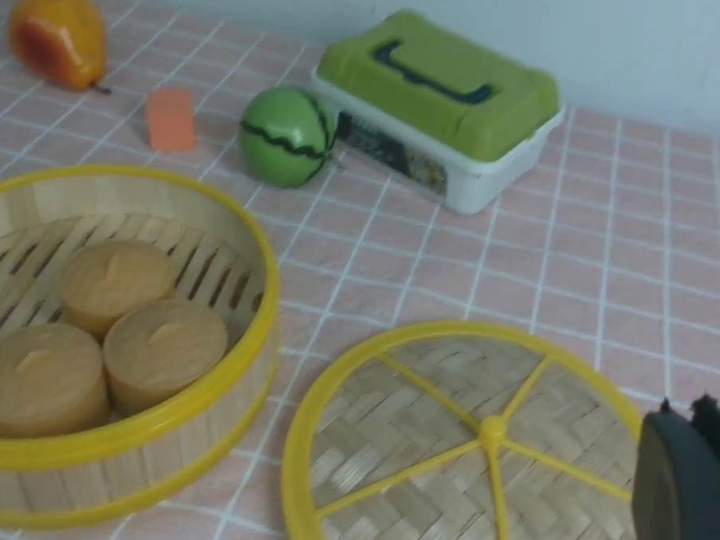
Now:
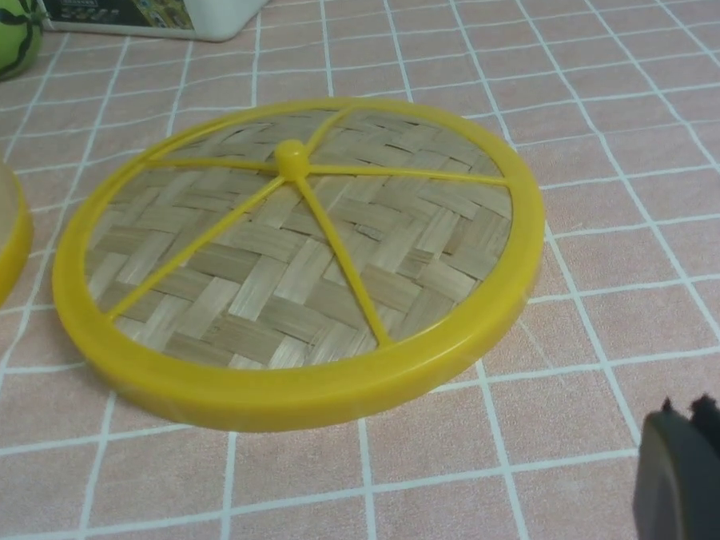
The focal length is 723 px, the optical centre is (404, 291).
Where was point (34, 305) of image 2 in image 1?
[261, 455]
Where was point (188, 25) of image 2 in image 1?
[441, 194]
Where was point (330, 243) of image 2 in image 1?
[498, 526]
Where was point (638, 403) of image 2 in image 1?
out of view
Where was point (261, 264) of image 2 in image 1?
[441, 522]
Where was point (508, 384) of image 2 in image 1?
out of view
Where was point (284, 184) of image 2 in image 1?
[478, 447]
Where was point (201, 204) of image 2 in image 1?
[410, 433]
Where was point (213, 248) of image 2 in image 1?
[410, 486]
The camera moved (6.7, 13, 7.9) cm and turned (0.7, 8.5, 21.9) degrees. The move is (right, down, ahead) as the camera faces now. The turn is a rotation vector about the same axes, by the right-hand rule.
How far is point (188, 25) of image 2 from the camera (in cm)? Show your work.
Match in image 1: (441, 194)
Lens distortion: small
With the camera's turn undone = (441, 194) rotated by (-0.7, -8.5, -21.9) degrees = (299, 216)
Shift in y = 216 - 25 = 191 px
Pixels from centre = 216 - 291 = -75 px
Depth = (focal length * move down - pixels from centre * move ahead) / shift = (723 * 13 - (-75) * 7.9) / 191 = (9399 - (-592.5)) / 191 = 9991.5 / 191 = 52.3 cm
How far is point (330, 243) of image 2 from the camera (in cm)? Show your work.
Match in image 1: (498, 526)
Lens distortion: small
With the camera's turn undone = (498, 526) rotated by (-0.7, -8.5, -21.9) degrees = (474, 500)
Shift in y = 500 - 243 = 257 px
Pixels from centre = 500 - 291 = 209 px
Depth = (focal length * move down - pixels from centre * move ahead) / shift = (723 * 13 - 209 * 7.9) / 257 = (9399 - 1651.1) / 257 = 7747.9 / 257 = 30.1 cm
